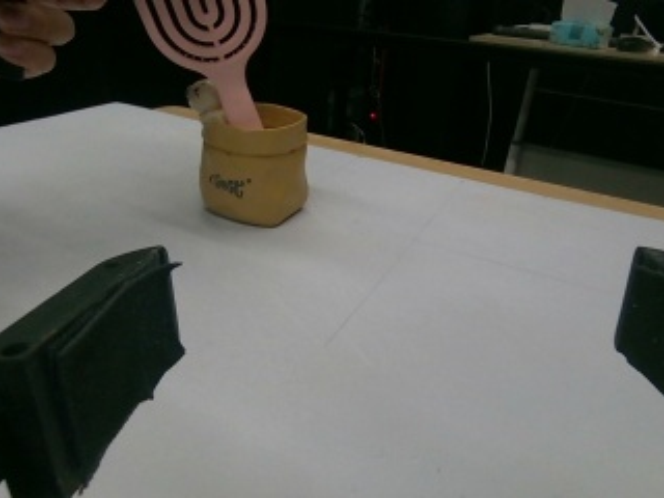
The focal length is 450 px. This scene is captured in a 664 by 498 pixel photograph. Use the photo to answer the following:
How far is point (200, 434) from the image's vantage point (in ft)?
0.62

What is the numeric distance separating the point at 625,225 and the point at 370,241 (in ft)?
0.73

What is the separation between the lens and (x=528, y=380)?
21.8 cm

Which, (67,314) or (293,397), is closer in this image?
(67,314)

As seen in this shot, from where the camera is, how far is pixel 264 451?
0.603 ft

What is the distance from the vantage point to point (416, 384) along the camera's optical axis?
8.45 inches

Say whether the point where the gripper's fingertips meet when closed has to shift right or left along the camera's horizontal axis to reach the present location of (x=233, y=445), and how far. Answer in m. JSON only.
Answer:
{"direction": "left", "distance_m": 0.055}

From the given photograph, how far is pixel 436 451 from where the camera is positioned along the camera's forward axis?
184 mm

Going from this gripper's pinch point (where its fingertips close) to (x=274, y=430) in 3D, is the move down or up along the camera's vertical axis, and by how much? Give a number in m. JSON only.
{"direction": "down", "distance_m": 0.070}

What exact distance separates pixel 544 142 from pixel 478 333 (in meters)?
1.54

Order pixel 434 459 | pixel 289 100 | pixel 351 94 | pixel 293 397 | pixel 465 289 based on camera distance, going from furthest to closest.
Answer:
pixel 351 94
pixel 289 100
pixel 465 289
pixel 293 397
pixel 434 459

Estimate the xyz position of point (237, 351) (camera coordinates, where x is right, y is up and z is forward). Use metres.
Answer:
(-0.048, -0.052, 0.232)

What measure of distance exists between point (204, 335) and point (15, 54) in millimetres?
196

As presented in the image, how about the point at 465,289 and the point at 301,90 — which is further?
the point at 301,90

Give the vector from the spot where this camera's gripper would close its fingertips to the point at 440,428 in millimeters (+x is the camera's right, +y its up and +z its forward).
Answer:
(32, -72, 82)

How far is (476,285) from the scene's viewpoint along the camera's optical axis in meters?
0.29

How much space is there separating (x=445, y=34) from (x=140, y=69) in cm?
100.8

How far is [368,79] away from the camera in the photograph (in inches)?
78.33

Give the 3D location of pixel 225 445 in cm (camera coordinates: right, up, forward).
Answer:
(-4.3, -8.0, 18.6)

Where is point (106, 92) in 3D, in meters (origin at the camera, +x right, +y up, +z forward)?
(-0.646, 0.451, 1.330)

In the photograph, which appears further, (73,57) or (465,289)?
(73,57)

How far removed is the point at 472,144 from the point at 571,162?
365mm

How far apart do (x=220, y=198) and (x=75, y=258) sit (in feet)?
0.34

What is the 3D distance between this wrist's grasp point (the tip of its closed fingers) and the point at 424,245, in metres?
0.22

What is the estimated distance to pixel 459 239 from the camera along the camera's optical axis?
33.9cm

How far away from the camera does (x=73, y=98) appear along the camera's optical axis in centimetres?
125.2

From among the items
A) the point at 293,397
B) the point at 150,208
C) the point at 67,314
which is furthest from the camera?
the point at 150,208
